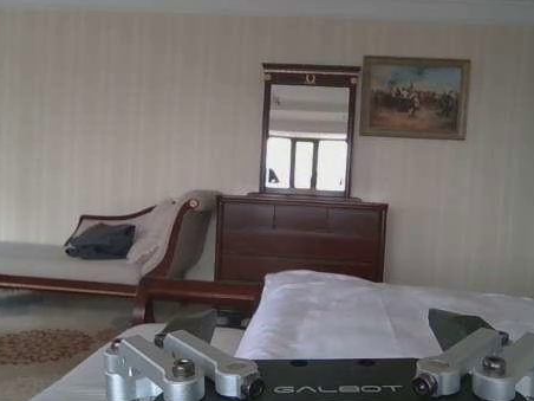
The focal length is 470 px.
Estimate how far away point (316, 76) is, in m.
3.548
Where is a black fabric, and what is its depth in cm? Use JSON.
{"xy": [101, 241], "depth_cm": 317.3}
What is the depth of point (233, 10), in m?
3.627
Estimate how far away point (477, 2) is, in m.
3.528
